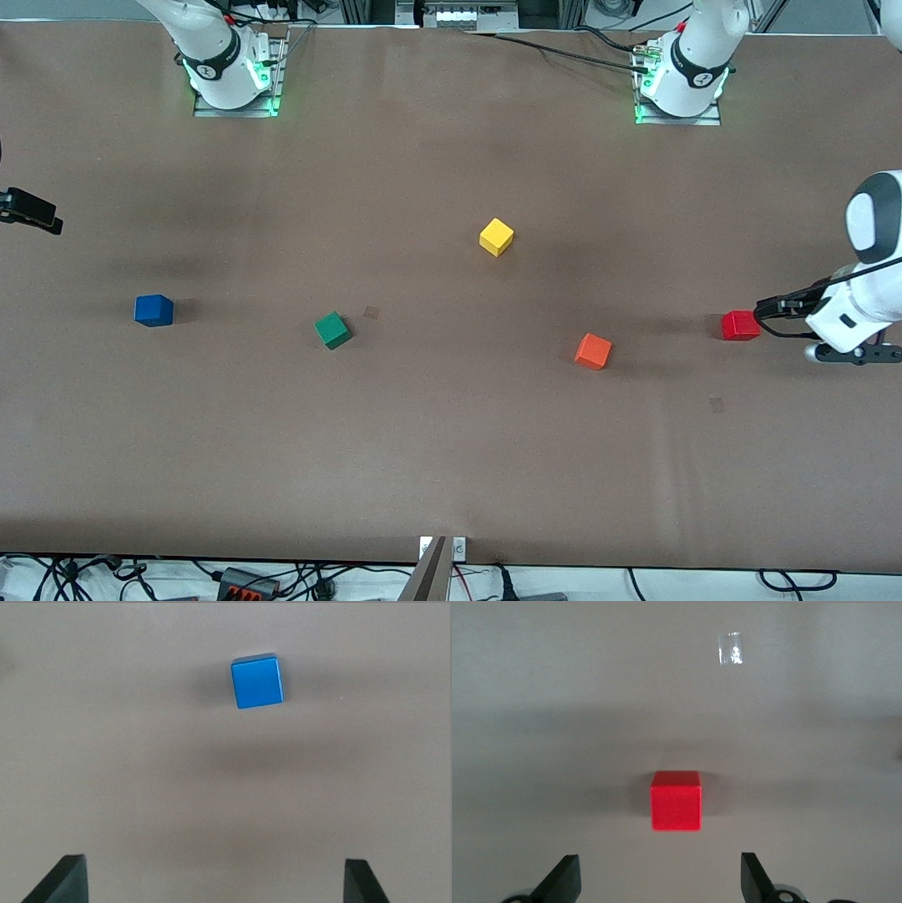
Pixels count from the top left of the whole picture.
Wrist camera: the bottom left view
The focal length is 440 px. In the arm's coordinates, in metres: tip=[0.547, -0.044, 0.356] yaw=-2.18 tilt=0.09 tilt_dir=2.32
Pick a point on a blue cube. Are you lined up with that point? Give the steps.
Blue cube: at (257, 681)
Where the gripper would land: (240, 705)
Offset right in the picture: about 0.018 m
Offset up in the picture: about 0.025 m
Picture right, in the arm's axes = (cos(yaw), sin(yaw)) = (cos(-2.18), sin(-2.18)) = (-0.572, -0.820)
Picture up, in the arm's axes = (-sin(yaw), cos(yaw)) = (0.820, -0.572)
Move = offset right * picture right + offset up * picture up = 0.018 * (-0.572, -0.820) + 0.025 * (0.820, -0.572) = (0.010, -0.029) m
Target = tip + move = (0.547, -0.044) + (0.010, -0.029) = (0.557, -0.073) m
Length of the move = sqrt(0.010^2 + (-0.029)^2) = 0.031 m
Lined up (within 0.02 m)? 0.031 >= 0.02, so no
